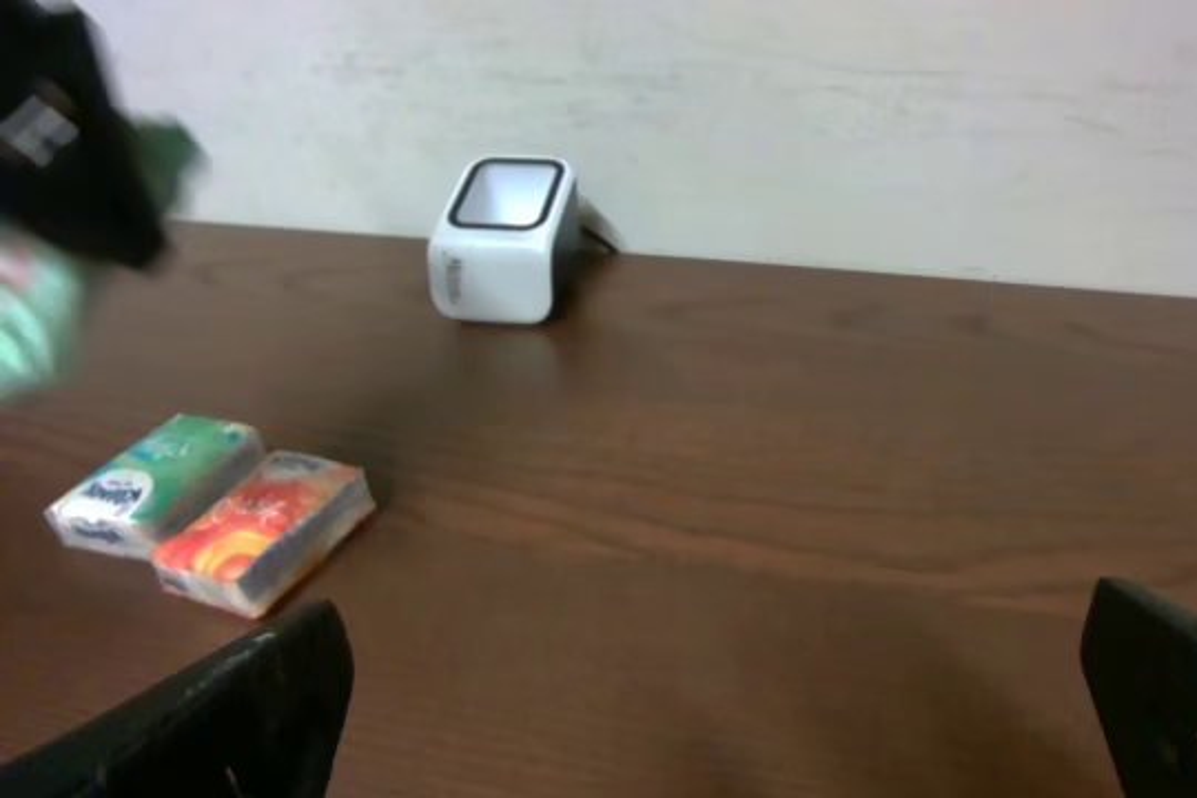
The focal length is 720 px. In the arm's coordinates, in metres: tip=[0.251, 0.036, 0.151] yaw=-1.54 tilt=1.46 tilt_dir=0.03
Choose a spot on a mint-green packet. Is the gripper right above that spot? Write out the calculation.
Mint-green packet: at (165, 479)
Where the gripper would land: below the image
Gap right in the image ≈ -0.243 m
Gap up in the image ≈ 0.191 m
Image right, in the arm's axes = (cos(yaw), sin(yaw)) = (cos(-1.54), sin(-1.54)) = (0.031, -1.000)
Image up, in the arm's axes = (-sin(yaw), cos(yaw)) = (1.000, 0.031)
Move = gap right × image right + gap up × image up = -0.243 × (0.031, -1.000) + 0.191 × (1.000, 0.031) = (0.183, 0.249) m
Goal = tip + move = (0.251, 0.036) + (0.183, 0.249) = (0.434, 0.285) m
Length of the move = √(0.183² + 0.249²) = 0.309 m
Lined up (within 0.02 m)? 0.309 ≥ 0.02, so no
